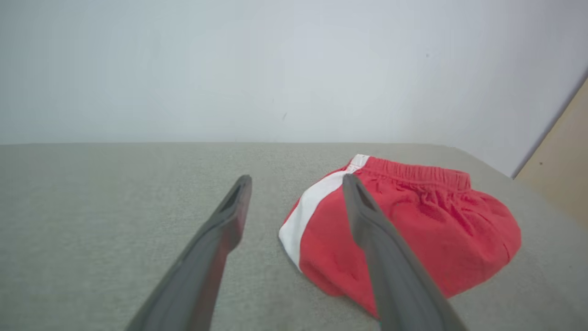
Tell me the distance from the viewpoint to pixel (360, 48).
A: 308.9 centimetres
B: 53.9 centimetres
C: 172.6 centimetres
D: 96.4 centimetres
B
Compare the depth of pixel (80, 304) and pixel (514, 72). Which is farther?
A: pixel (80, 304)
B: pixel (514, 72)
B
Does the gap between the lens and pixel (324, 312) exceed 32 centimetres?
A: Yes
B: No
B
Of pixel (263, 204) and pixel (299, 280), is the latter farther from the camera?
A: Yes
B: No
B
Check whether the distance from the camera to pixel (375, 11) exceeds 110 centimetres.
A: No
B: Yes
A
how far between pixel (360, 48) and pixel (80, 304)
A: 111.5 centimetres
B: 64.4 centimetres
B
